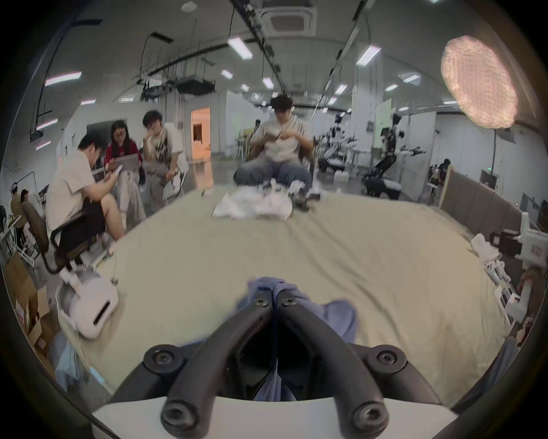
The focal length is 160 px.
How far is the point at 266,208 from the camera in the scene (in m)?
0.673

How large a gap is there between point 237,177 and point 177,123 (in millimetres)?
7063

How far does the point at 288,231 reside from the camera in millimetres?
579

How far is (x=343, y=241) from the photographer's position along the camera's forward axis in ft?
1.744

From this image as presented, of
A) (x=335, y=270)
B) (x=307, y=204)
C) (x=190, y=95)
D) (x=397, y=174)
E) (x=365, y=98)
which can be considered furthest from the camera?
(x=190, y=95)

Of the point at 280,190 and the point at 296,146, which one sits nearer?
the point at 280,190

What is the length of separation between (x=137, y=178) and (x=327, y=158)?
400.1 cm

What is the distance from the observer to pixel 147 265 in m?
0.384

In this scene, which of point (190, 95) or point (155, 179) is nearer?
point (155, 179)

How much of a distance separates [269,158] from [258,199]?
803 mm

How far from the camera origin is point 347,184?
311.7cm

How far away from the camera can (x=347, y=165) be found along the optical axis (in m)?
4.079

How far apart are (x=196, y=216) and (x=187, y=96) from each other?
800.8cm

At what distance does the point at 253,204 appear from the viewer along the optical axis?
0.693m

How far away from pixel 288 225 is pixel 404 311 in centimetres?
47.9

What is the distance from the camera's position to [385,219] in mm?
691

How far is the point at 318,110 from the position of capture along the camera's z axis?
583.0 cm

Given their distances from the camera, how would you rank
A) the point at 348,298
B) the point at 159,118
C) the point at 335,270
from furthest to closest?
the point at 159,118
the point at 335,270
the point at 348,298

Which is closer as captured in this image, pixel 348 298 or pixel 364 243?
pixel 348 298

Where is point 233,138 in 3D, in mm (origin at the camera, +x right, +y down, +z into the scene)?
(-1821, -3577, 6428)

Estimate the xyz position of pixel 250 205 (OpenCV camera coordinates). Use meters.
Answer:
(-0.103, -0.063, 0.694)

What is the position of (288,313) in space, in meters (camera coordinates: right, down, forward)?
(0.007, 0.049, 0.075)

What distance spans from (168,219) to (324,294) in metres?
0.689
